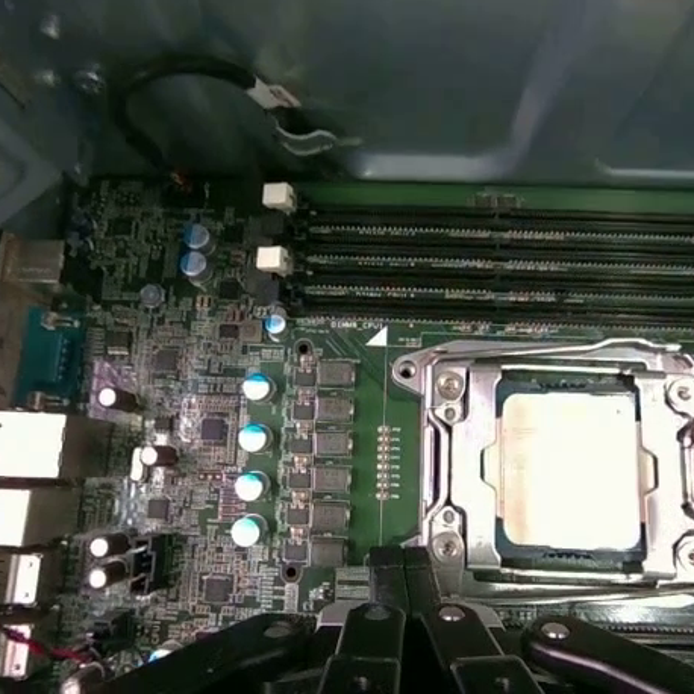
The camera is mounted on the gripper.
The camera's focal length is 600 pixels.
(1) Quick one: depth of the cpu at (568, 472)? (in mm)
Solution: Somewhere near 170 mm.
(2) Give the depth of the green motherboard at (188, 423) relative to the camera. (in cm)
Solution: The green motherboard at (188, 423) sits about 18.3 cm away.
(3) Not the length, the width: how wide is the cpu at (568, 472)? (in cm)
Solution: About 4.4 cm across.
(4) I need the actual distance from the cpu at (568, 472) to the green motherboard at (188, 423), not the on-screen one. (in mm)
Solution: I'd say 113 mm.
